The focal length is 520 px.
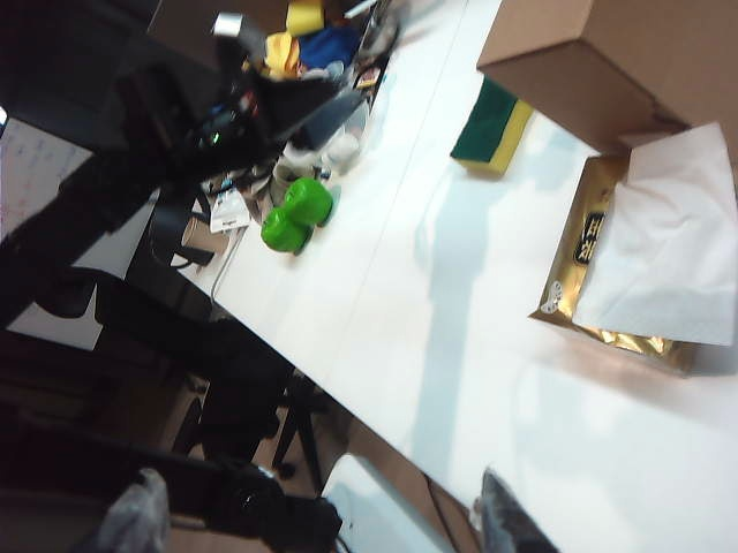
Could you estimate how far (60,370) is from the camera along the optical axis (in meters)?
4.006

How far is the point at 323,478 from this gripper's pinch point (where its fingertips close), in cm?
215.5

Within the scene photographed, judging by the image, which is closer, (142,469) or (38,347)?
(142,469)

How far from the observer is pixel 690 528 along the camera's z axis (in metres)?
0.312

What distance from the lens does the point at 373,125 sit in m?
0.877

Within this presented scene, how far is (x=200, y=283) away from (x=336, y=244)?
0.798 m

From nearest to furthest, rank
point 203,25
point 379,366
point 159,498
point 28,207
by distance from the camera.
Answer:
point 159,498, point 379,366, point 203,25, point 28,207

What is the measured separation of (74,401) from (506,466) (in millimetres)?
4733

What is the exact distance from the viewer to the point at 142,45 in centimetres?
371.2

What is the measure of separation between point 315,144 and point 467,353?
26.0cm

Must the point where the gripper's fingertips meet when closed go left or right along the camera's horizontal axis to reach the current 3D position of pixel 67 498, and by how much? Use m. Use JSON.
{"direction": "left", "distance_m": 0.246}

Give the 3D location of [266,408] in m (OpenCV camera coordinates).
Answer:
(-0.385, 0.473, 1.859)

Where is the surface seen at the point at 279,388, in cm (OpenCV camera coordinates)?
(-35.0, 41.5, 191.0)

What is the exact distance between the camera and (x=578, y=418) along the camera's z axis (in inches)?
15.55

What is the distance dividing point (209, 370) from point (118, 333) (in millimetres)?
320

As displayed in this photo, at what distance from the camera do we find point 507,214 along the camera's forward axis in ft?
1.747

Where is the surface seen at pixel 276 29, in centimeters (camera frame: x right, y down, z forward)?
(-22.9, -56.6, 121.4)

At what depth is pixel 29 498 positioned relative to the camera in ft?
1.378

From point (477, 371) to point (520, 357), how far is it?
51 mm

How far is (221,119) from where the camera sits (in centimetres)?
48.6

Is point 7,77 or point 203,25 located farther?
point 7,77

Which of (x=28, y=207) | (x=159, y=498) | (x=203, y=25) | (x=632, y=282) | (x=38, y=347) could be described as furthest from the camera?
(x=38, y=347)

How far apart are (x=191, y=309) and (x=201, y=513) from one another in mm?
3267

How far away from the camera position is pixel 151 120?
0.480 meters

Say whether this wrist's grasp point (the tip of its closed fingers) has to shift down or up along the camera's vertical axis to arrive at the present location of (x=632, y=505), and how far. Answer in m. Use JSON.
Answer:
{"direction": "down", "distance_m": 0.113}

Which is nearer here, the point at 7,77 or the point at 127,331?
the point at 127,331

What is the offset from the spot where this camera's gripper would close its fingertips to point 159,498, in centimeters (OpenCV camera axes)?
(-3.1, 0.4, 0.2)
